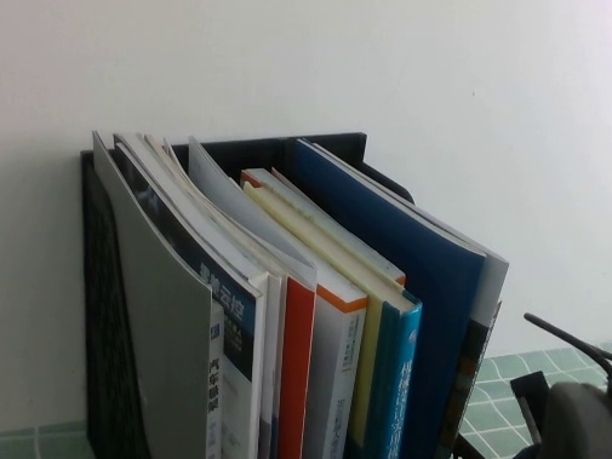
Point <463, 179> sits 29.9 inches from the camera.
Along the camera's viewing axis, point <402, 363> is 16.8 inches out.
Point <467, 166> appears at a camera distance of 29.6 inches.
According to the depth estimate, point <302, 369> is 15.7 inches from the camera.
